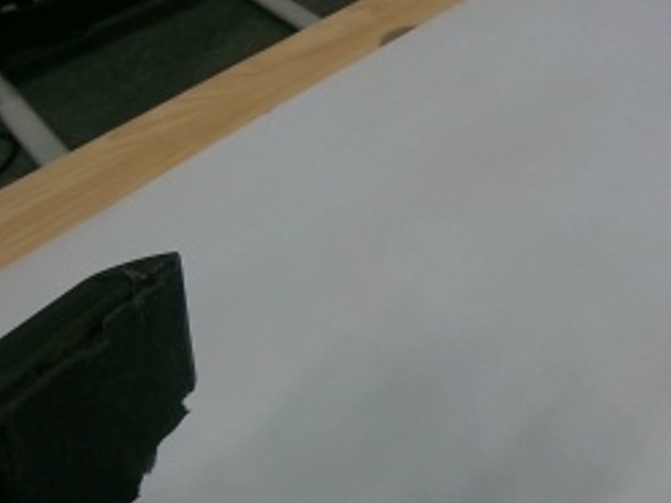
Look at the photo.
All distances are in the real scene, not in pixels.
How far do you reckon the point at (x=25, y=58) is from the point at (x=317, y=242)? Round it. -> 181 cm
Depth of the point at (x=163, y=41) from the viewer? Round it. -> 179 cm
how far away is the point at (x=499, y=22) from the point at (x=244, y=501)
Round it. -> 39 cm
Is the point at (x=106, y=296) less than 6 cm from the camera? (Y/N) -> N
depth of the point at (x=499, y=22)
Round it. -> 46 cm
Quick one: the point at (x=317, y=242) or the point at (x=585, y=361), which is farther out from the camera? -> The point at (x=317, y=242)
